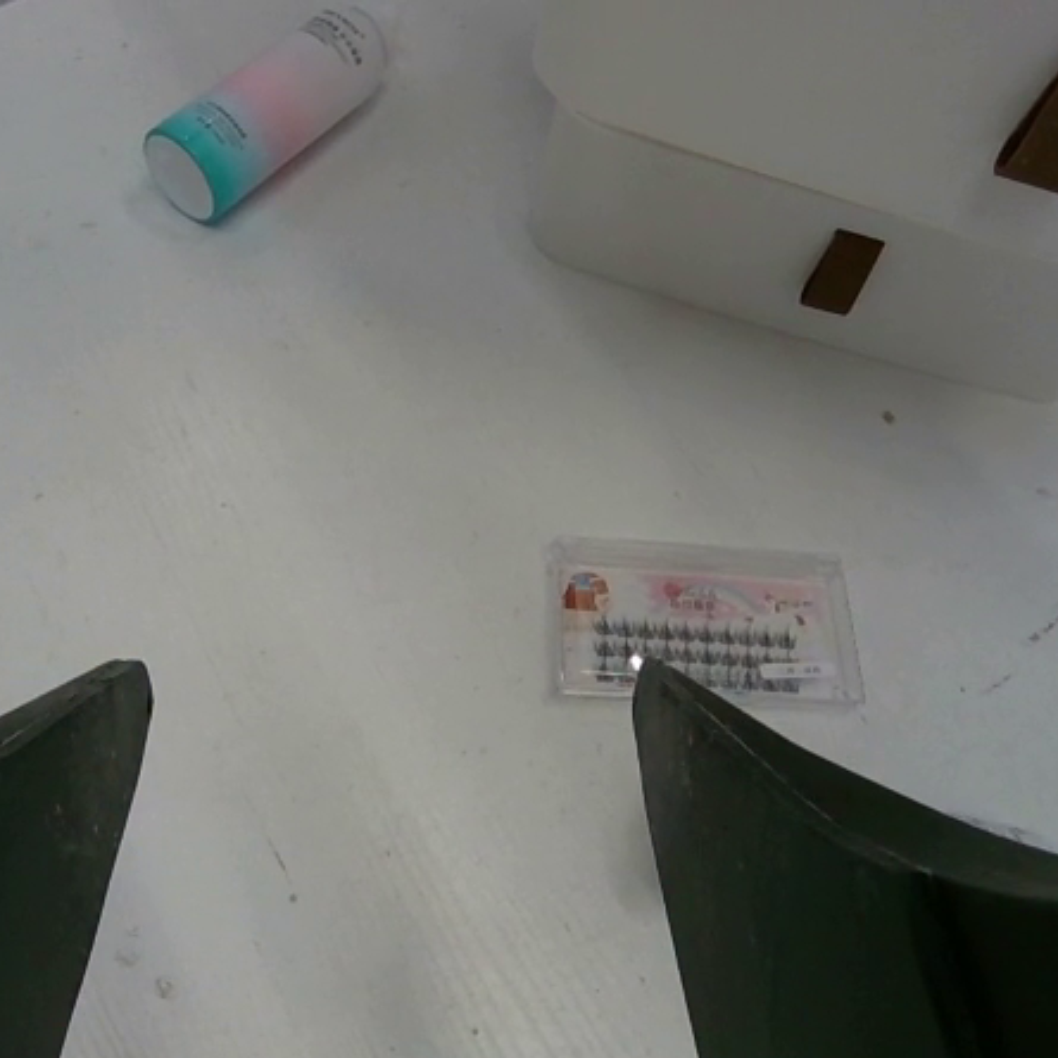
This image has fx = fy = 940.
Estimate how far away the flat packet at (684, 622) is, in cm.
38.1
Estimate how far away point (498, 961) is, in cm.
30.7
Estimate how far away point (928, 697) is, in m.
0.362
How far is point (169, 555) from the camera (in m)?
0.360
